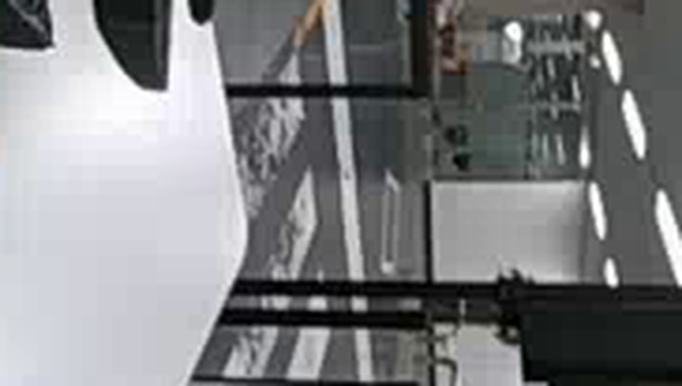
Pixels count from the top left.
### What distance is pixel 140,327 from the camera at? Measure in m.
Roughly 0.66 m.

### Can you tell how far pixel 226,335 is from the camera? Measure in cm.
339 cm, roughly.

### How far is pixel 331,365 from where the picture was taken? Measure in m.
5.58 m from the camera.

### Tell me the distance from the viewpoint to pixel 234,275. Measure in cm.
Somewhere near 89 cm.

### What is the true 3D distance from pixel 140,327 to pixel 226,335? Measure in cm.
The distance is about 279 cm.

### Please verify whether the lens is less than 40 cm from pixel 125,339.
No

